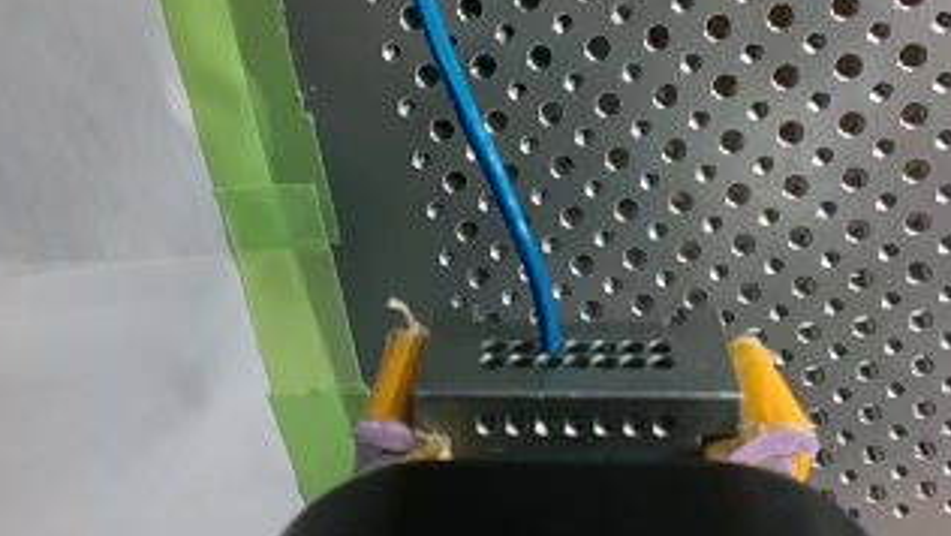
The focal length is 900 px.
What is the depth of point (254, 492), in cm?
38.8
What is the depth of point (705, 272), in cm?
33.2
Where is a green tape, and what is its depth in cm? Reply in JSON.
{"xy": [248, 146], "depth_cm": 32.2}
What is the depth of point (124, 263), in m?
0.35
